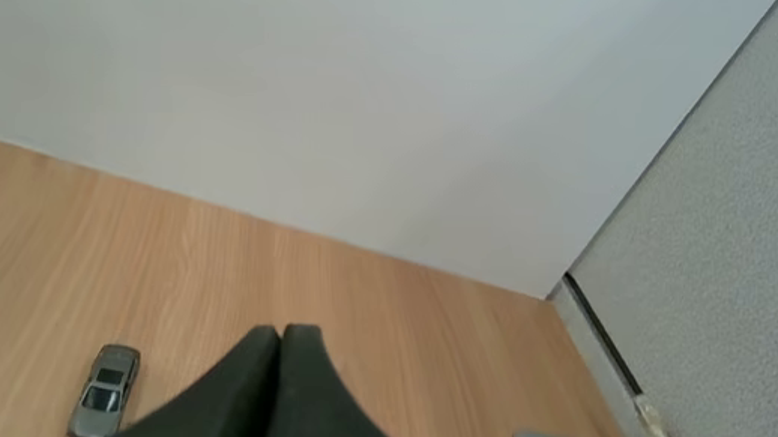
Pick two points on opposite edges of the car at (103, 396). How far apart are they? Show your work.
True size ≈ 2.6 cm
Edge pixels: (82, 388), (125, 406)
Size in the image = √((125 − 82)² + (406 − 388)²) = 47 px
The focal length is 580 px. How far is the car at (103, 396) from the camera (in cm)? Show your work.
Depth = focal length × true size ÷ size in the image = 580 × 2.6 ÷ 47 = 32.1 cm
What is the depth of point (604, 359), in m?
0.579
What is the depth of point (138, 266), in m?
0.454
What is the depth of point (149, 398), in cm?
36.5
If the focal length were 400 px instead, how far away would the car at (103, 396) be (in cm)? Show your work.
Depth = focal length × true size ÷ size in the image = 400 × 2.6 ÷ 47 = 22.1 cm
